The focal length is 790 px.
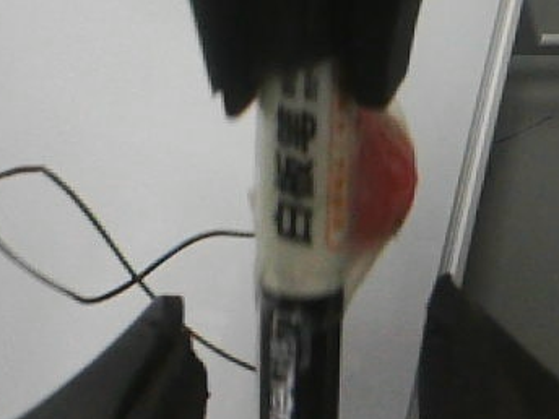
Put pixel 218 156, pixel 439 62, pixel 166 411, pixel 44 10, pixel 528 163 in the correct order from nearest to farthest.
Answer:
pixel 166 411, pixel 44 10, pixel 218 156, pixel 439 62, pixel 528 163

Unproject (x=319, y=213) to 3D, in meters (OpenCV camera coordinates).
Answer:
(0.007, 0.001, 0.131)

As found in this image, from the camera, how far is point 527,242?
44.13 inches

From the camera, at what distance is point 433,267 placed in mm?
451

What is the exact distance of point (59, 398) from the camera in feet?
0.305

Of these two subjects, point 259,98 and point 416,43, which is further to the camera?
point 416,43

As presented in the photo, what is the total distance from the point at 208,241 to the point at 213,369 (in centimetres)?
5.9

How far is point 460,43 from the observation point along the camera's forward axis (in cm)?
48.0

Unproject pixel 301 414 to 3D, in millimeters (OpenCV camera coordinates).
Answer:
(4, 36, 142)

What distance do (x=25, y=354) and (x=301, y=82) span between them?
0.829 ft

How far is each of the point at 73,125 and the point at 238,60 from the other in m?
0.250

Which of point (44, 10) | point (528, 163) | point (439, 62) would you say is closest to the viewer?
point (44, 10)

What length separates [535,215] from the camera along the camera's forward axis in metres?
1.130

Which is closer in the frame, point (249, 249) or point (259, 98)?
point (259, 98)

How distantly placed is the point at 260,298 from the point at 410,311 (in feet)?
1.025

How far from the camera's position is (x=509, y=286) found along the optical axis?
110.9 cm

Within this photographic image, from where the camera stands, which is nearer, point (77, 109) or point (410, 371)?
point (77, 109)

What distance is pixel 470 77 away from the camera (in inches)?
19.06

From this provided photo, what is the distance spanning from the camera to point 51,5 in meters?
0.357

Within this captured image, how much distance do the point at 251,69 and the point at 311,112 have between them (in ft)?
0.038

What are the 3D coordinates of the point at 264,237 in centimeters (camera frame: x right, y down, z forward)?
(-0.3, 0.5, 13.5)

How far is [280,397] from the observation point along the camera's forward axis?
5.56 inches

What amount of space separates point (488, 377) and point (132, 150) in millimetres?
293
